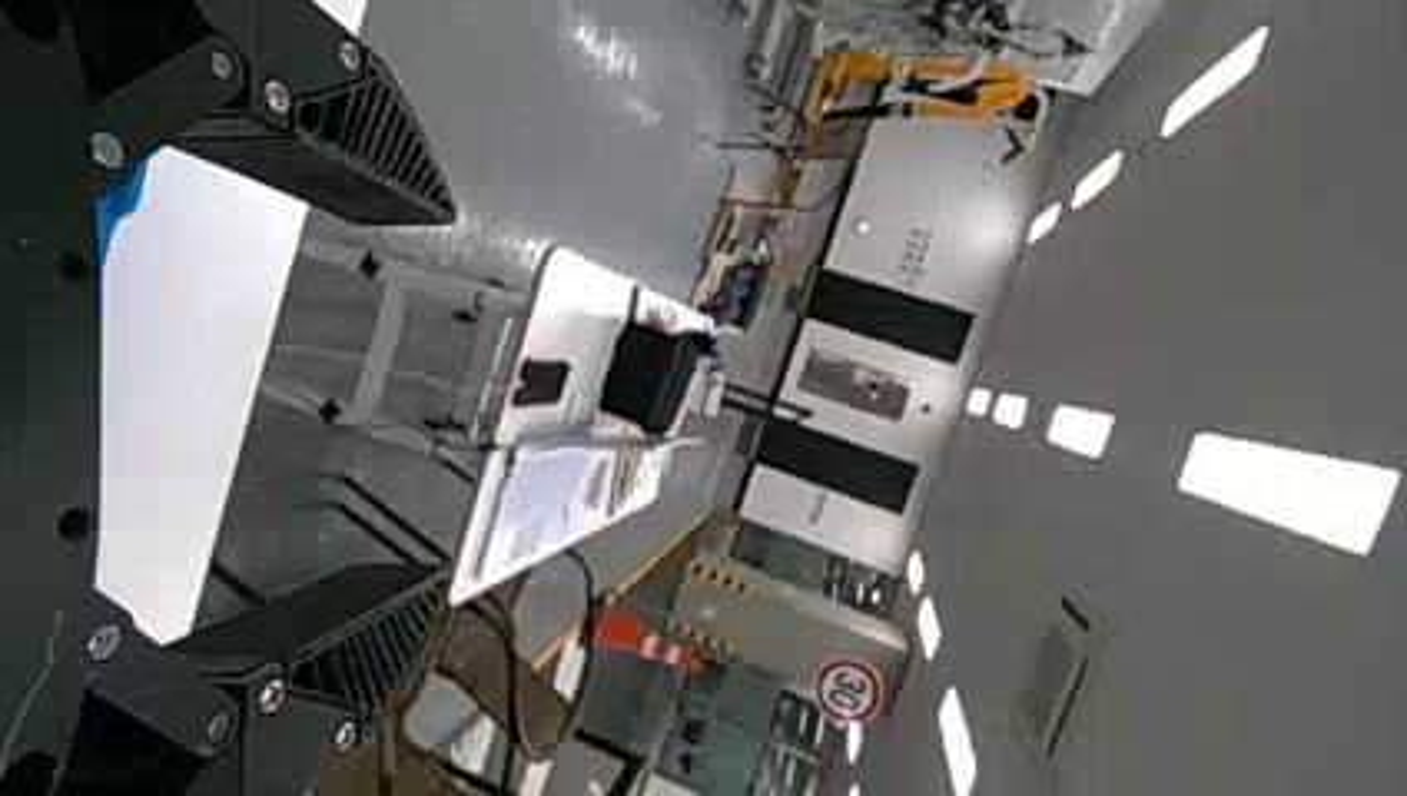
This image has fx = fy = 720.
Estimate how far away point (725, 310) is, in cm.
507.9
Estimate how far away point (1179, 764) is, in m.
2.522
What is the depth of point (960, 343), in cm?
853.6
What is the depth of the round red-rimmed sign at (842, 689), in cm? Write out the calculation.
Real size ~ 42.9 cm
Endpoints: (814, 689), (881, 689)
Size in pixels = 881 - 814 = 67 px
Depth = focal length * real size / size in pixels = 720 * 42.9 / 67 = 461.0 cm
